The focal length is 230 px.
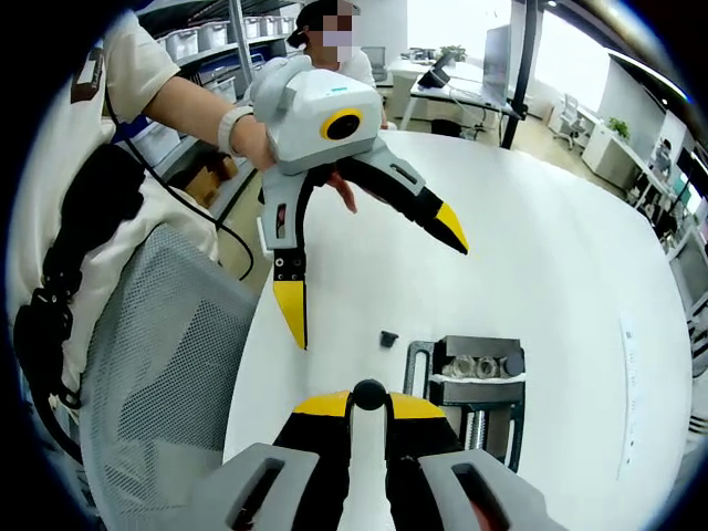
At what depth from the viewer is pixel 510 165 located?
0.42 meters

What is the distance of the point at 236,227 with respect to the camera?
140.1 cm

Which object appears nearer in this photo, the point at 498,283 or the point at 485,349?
the point at 485,349

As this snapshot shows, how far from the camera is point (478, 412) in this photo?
166 millimetres

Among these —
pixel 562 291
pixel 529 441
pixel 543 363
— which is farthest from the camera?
pixel 562 291

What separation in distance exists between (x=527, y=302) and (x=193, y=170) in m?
1.76

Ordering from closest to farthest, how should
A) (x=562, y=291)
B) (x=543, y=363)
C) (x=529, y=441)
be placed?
(x=529, y=441) < (x=543, y=363) < (x=562, y=291)

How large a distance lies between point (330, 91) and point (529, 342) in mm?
311

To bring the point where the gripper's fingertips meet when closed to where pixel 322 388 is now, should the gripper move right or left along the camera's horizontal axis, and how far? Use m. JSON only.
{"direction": "left", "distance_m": 0.047}

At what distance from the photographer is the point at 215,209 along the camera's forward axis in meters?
1.29

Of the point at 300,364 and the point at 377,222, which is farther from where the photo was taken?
the point at 377,222

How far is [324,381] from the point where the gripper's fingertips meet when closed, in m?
0.11

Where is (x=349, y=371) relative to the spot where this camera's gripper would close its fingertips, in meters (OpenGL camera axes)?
(-0.020, -0.030, -0.102)

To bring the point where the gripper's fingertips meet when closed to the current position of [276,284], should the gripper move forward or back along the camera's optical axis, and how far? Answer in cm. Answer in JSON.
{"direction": "forward", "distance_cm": 2.6}

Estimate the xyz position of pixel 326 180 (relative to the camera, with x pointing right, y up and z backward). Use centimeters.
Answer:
(-3.7, 9.8, -21.2)

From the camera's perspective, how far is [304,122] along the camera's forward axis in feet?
0.34

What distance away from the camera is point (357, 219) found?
333mm

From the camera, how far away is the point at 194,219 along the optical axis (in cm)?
22.6

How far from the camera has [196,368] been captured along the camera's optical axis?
0.684 feet

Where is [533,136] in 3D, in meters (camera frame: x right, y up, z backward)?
(2.394, 2.052, -2.197)

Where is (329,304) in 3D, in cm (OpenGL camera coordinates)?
(-4.1, -2.7, -26.6)

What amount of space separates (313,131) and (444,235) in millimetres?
133

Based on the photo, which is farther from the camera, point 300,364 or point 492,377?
point 300,364

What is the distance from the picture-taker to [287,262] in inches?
6.01

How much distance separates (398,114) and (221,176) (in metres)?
1.99

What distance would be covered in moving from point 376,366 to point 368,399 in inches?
4.52

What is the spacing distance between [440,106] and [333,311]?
331.7 centimetres
